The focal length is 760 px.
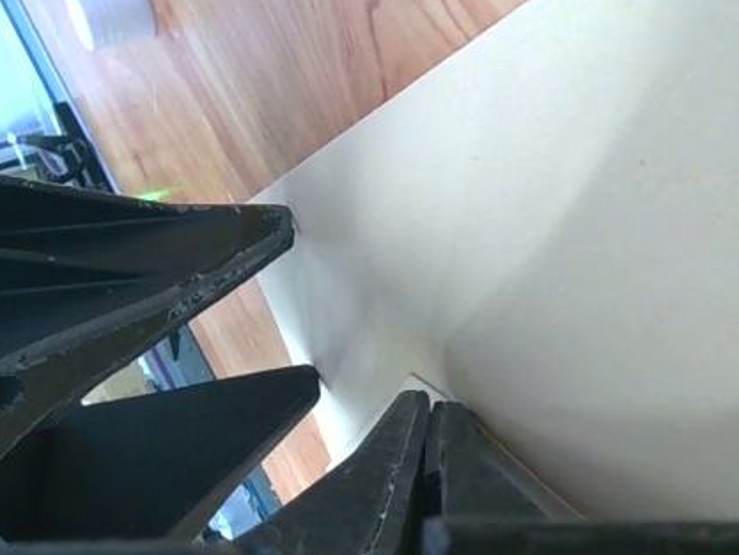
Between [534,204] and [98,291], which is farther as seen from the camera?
[98,291]

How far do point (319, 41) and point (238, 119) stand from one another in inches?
2.84

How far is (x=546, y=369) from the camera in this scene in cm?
11.3

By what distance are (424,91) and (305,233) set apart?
87mm

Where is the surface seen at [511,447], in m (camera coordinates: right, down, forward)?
(0.026, 0.031, 0.135)

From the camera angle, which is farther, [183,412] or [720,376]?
[183,412]

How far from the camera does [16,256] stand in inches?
6.84

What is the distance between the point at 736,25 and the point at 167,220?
0.15 metres

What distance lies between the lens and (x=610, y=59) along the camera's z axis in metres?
0.08

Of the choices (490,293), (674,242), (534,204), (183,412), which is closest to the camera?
(674,242)

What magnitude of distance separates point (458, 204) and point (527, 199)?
1.9cm

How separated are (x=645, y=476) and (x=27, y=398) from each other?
0.12 meters

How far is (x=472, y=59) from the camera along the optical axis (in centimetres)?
10.1

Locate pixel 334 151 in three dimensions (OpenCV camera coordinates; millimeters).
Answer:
(-7, -25, 158)

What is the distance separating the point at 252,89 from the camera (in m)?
0.19

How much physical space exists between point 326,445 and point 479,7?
0.665ft

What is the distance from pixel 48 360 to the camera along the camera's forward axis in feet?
0.51

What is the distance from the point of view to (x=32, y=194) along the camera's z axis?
18.8 centimetres

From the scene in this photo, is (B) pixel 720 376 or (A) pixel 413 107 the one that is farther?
(A) pixel 413 107

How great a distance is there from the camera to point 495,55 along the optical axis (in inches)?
3.79

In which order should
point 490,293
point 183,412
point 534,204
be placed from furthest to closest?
point 183,412, point 490,293, point 534,204

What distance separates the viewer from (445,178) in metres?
0.12

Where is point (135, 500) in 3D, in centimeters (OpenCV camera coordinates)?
(-6.3, 6.1, 21.3)
